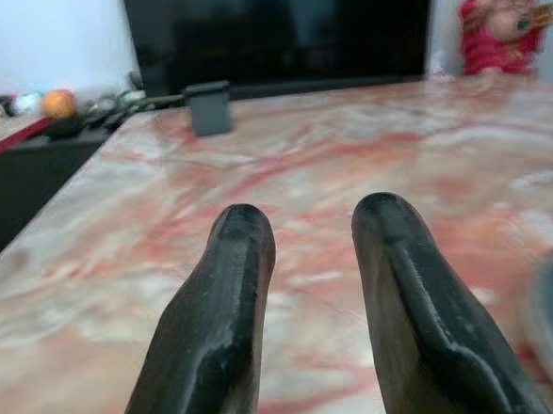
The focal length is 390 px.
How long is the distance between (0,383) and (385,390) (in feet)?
0.833

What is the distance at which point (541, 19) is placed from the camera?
1288 millimetres

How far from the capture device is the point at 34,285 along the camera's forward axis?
0.317 m

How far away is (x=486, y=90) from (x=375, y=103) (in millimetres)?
239

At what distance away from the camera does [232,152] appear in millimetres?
553

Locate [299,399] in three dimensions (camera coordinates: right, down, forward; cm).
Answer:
(1.2, 10.3, 20.4)

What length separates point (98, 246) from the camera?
14.17 inches

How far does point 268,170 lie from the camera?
1.569 ft

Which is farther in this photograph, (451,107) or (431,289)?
(451,107)

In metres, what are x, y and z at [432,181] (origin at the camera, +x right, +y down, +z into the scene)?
(0.170, -0.028, 0.411)

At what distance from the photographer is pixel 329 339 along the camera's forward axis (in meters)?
0.236

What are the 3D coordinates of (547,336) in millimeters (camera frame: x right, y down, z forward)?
(135, 64, 186)

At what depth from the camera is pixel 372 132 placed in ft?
1.879

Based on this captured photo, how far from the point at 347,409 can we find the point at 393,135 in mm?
434

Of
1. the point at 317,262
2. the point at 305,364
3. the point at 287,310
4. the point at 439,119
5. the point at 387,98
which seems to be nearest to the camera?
the point at 305,364

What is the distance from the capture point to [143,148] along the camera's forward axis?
0.615m

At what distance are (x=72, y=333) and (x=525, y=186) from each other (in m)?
0.424

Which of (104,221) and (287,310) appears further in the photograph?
(104,221)

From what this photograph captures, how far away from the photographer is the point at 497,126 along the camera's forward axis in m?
0.550

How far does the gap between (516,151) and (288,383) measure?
41.5 centimetres

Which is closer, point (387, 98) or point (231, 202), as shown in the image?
point (231, 202)

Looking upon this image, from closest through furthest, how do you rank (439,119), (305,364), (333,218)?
(305,364) < (333,218) < (439,119)
